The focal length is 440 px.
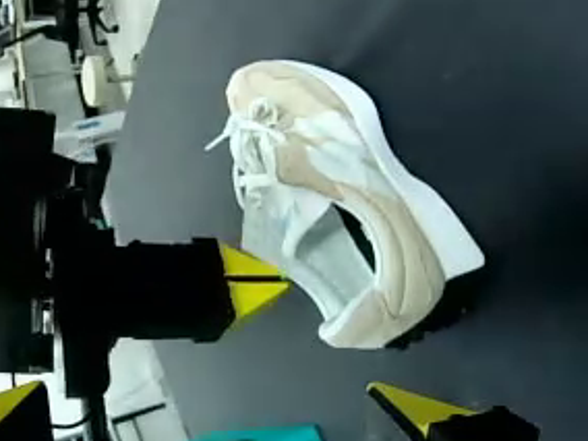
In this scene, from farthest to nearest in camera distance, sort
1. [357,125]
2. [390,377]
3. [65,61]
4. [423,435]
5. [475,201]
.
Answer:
[65,61] > [390,377] > [357,125] > [475,201] > [423,435]

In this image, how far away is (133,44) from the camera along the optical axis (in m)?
2.828

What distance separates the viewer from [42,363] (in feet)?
0.486

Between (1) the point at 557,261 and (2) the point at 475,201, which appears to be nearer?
(1) the point at 557,261

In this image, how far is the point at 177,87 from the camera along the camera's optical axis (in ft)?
2.053

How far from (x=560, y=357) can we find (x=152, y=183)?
0.715m

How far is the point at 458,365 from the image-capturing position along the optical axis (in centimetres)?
32.0

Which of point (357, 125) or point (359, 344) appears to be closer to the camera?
point (359, 344)

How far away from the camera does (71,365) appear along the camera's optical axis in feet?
0.453

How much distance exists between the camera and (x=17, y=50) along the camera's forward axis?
3.224 m

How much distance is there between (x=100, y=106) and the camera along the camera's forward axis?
8.038ft

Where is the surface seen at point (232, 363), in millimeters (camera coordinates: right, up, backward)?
(-89, -220, -644)

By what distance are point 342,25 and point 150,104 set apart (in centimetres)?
47.8

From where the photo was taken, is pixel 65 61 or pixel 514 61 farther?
pixel 65 61

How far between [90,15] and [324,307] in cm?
379.4

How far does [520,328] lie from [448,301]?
0.215 ft

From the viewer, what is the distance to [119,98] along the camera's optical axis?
3.262m

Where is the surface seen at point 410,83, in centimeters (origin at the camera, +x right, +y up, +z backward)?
(9.2, 10.2, -31.4)

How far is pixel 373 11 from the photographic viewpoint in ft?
1.058

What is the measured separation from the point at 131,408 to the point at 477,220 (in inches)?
124.95

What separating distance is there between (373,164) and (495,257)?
0.111 metres

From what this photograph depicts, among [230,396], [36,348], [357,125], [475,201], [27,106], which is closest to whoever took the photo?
[36,348]

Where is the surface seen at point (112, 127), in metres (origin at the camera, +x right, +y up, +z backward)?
(-1.345, 0.715, -3.047)
